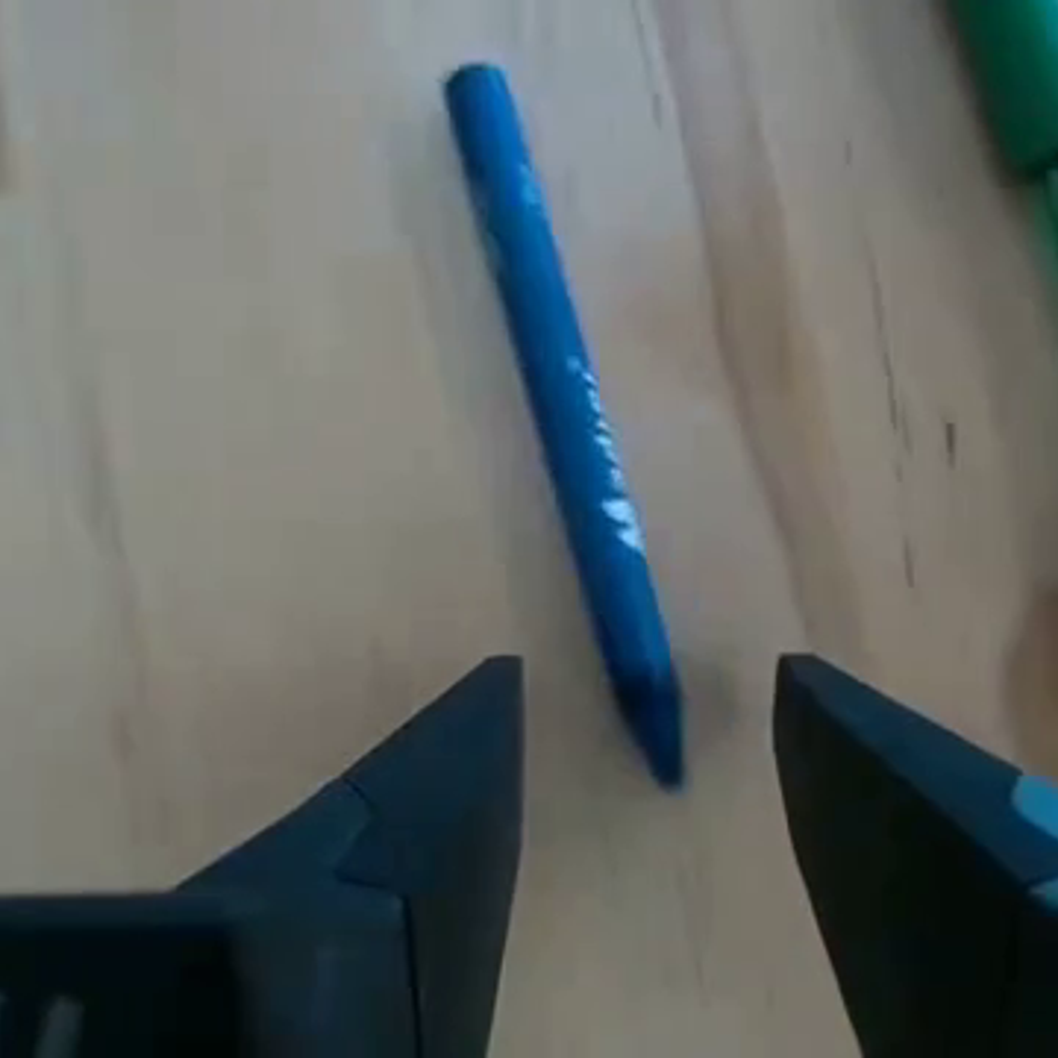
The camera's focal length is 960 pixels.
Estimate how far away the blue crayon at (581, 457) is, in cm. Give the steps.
True size ≈ 9.1 cm
Opposite edges: (469, 67), (677, 787)
Size in pixels = √((677 − 469)² + (787 − 67)²) = 749 px
Depth = focal length × true size / size in pixels = 960 × 9.1 / 749 = 11.7 cm
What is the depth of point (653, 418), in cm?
11.8
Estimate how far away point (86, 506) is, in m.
0.118
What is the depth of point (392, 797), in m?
0.071
